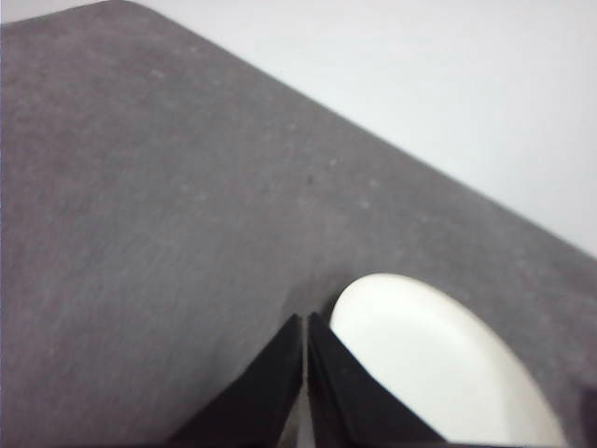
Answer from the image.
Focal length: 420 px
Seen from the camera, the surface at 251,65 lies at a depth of 68.3cm.
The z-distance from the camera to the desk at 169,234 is 30.9cm.
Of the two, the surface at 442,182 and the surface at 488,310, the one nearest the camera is the surface at 488,310.
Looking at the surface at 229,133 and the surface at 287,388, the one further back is the surface at 229,133.
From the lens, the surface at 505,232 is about 68.4cm away.
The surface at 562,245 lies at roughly 78.6cm from the camera.
